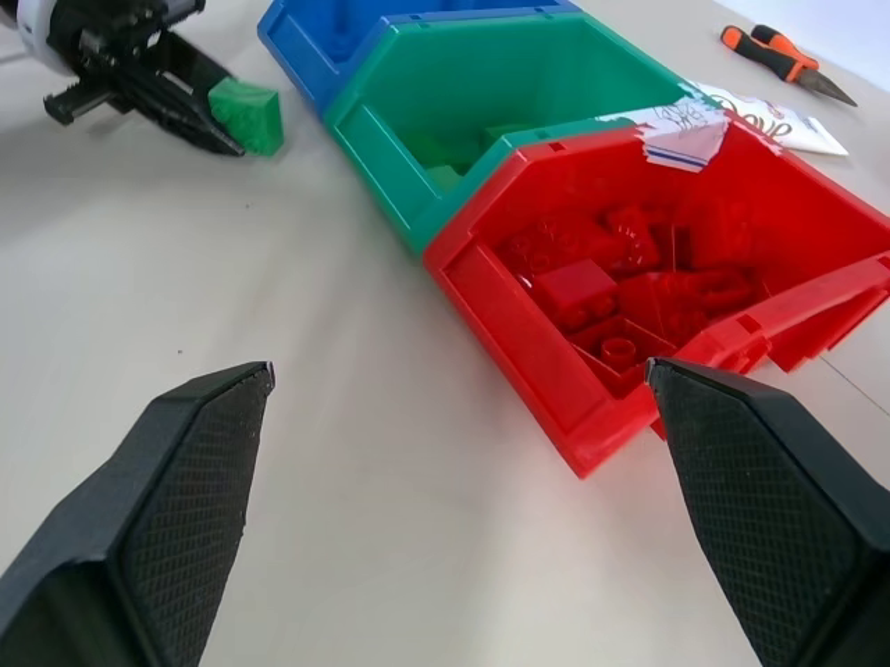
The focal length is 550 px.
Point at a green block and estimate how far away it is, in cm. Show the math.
Pixel: (248, 111)
Endpoints: (230, 134), (273, 90)
Size in pixels = √((273 − 230)² + (134 − 90)²) = 62 px
True size ≈ 3.4 cm
Depth = focal length × true size ÷ size in pixels = 550 × 3.4 ÷ 62 = 30.2 cm
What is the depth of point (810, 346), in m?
0.244
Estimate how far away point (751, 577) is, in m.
0.072
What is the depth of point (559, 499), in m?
0.222
